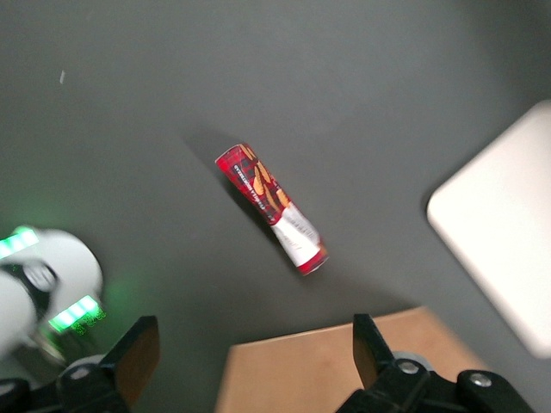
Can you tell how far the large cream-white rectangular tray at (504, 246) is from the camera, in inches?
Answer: 22.7 inches
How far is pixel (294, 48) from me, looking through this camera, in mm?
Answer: 532 millimetres
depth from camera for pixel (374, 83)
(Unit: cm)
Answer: 53.9 centimetres
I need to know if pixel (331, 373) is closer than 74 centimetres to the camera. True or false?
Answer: true
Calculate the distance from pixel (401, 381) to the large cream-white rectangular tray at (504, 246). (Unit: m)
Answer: 0.599 metres
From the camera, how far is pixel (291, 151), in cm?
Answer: 55.9 centimetres
